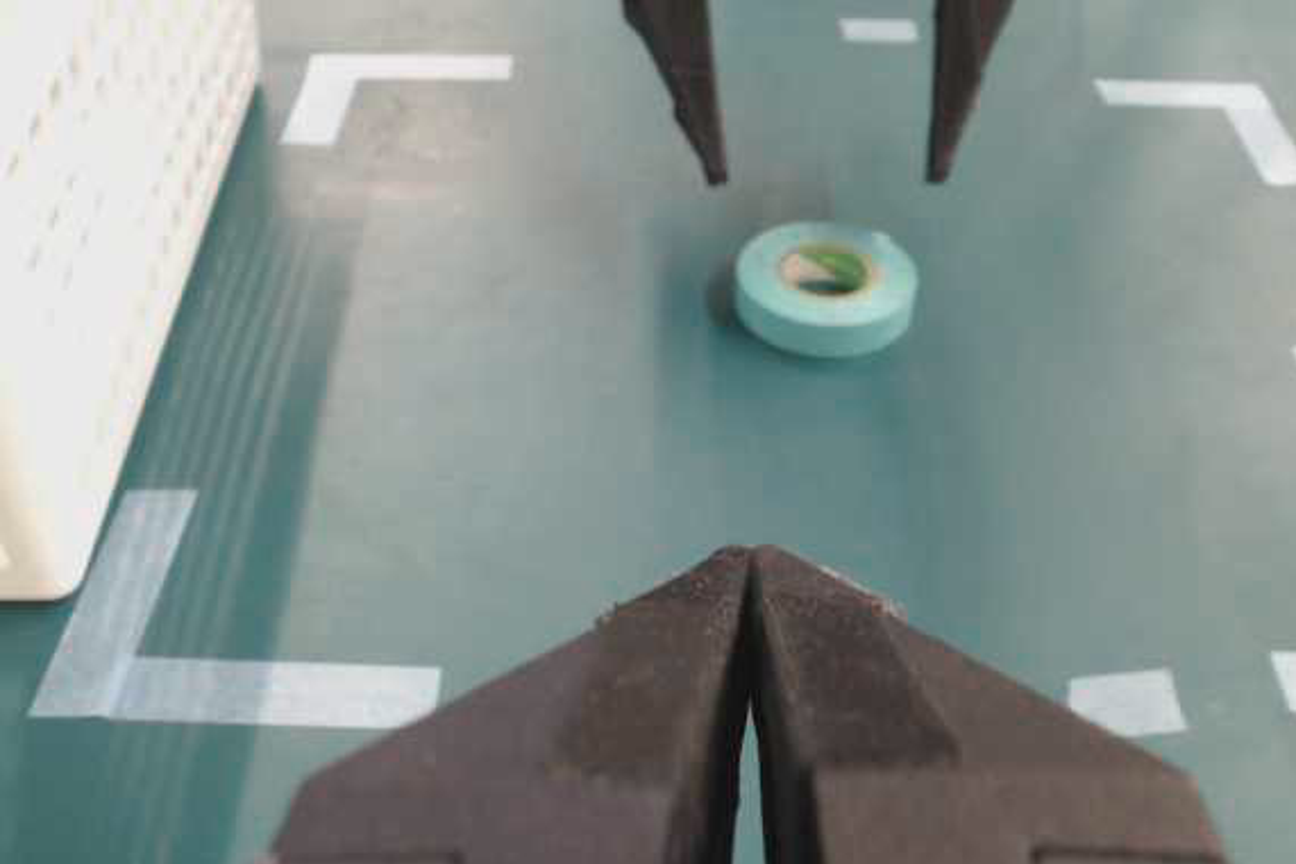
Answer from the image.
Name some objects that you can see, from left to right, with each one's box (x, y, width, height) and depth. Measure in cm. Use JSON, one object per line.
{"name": "white plastic basket", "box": [0, 0, 259, 601], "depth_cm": 36.2}
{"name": "teal tape roll", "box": [735, 222, 182, 136], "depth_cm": 44.7}

